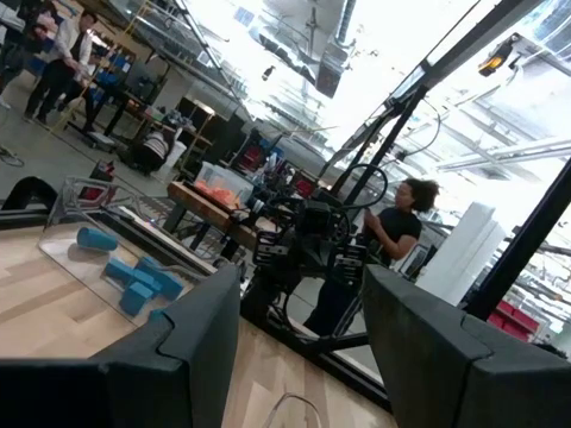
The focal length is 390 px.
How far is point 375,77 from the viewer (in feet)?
15.31

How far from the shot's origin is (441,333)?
0.07 metres

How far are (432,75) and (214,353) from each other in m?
3.04

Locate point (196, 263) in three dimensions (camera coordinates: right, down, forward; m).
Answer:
(-0.193, 0.107, 0.827)

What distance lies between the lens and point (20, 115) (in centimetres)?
458.8

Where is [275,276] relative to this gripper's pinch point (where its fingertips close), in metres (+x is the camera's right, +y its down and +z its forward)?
(-0.025, 0.096, 0.606)

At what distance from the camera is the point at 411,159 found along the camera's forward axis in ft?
15.93

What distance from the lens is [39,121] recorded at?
4645 mm

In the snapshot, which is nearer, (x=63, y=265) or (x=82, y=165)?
(x=63, y=265)

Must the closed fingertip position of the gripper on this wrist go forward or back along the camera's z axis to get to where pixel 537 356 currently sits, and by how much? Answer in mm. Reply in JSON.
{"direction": "back", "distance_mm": 48}

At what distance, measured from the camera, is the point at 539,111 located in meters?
3.68

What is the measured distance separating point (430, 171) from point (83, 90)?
4.40 m

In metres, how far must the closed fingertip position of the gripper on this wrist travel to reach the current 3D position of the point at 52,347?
0.37

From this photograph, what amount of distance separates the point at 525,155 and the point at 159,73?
4509 mm

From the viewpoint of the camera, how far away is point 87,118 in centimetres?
502.4

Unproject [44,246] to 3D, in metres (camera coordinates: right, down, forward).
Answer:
(-0.342, 0.047, 0.530)

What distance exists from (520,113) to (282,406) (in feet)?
13.97

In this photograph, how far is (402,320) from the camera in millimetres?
82

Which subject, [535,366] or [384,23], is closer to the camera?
[535,366]

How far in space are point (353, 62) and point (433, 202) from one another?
7.525 ft

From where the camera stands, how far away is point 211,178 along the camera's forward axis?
7.033 ft

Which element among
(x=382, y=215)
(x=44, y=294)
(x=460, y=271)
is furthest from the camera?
(x=460, y=271)

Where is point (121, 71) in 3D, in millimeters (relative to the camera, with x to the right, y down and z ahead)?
(-2157, -1871, 4981)

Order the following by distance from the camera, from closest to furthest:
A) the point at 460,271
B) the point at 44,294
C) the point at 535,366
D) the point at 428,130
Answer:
the point at 535,366 → the point at 44,294 → the point at 460,271 → the point at 428,130

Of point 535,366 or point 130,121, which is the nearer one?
point 535,366

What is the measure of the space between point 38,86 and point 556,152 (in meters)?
5.59

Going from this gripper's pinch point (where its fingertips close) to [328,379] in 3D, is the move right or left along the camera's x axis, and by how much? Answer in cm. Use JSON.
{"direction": "right", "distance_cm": 7.6}
